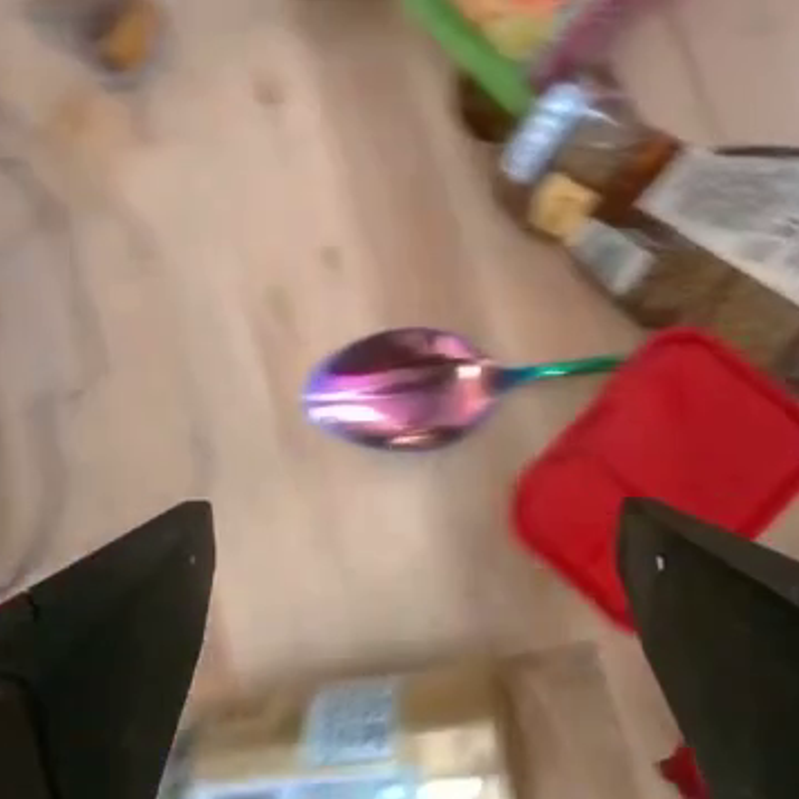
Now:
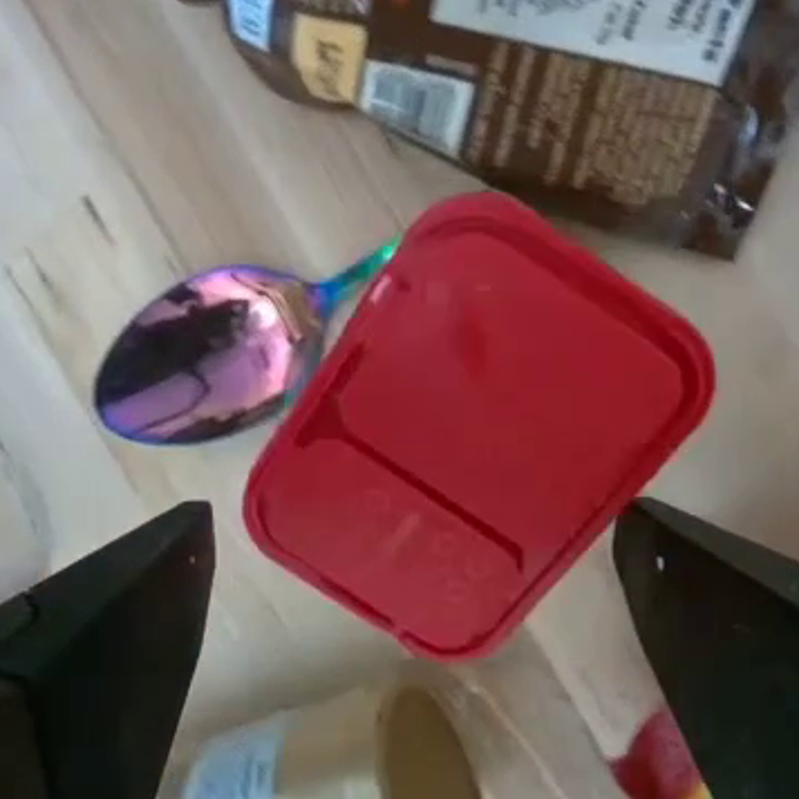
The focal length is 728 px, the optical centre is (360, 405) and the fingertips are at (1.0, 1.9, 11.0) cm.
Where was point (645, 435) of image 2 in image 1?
[777, 480]
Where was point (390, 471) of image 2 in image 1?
[618, 484]
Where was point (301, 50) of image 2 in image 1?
[545, 194]
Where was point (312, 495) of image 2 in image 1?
[564, 496]
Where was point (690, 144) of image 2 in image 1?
[782, 341]
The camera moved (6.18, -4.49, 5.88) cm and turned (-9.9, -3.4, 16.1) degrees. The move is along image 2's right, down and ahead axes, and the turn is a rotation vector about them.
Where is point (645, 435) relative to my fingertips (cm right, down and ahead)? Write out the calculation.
Match in image 1: (777, 480)
Lens distortion: small
Corrected for the turn = (777, 480) rotated by (9.9, 3.4, -16.1) degrees = (828, 225)
Shift in y = 225 - 435 = -210 px
Pixels from centre = 225 - 405 = -180 px
Depth = (focal length · move down - pixels from centre · move ahead) / shift = (728 · (-4.49) - (-180) · 5.88) / (-210) = (-3268.72 - (-1058.4)) / (-210) = -2210.32 / (-210) = 10.5 cm
Right of the camera = (x - centre x) · depth / focal length = (645 - 360) · 10.5 / 728 = 4.1 cm
Down from the camera = (y - centre y) · depth / focal length = (435 - 405) · 10.5 / 728 = 0.4 cm
Offset = (right, down, depth) - fingertips = (4.1, 0.4, 10.5) - (1.0, 1.9, 11.0) = (3.1, -1.5, -0.5) cm
If I closed now, would that point be between the fingertips? maybe
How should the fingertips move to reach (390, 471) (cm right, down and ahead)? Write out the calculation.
Match in image 1: (618, 484)
Lens distortion: small
Corrected for the turn = (618, 484) rotated by (9.9, 3.4, -16.1) degrees = (663, 277)
Shift in x = 663 - 390 = 273 px
Pixels from centre = 663 - 360 = 303 px
Depth = (focal length · move right - pixels from centre · move ahead) / shift = (728 · 6.18 - 303 · 5.88) / 273 = (4499.04 - 1781.64) / 273 = 2717.4 / 273 = 10.0 cm
Right of the camera = (x - centre x) · depth / focal length = (390 - 360) · 10.0 / 728 = 0.4 cm
Down from the camera = (y - centre y) · depth / focal length = (471 - 405) · 10.0 / 728 = 0.9 cm
Offset = (right, down, depth) - fingertips = (0.4, 0.9, 10.0) - (1.0, 1.9, 11.0) = (-0.6, -1.0, -1.0) cm
If I closed now, would that point be between the fingertips? maybe
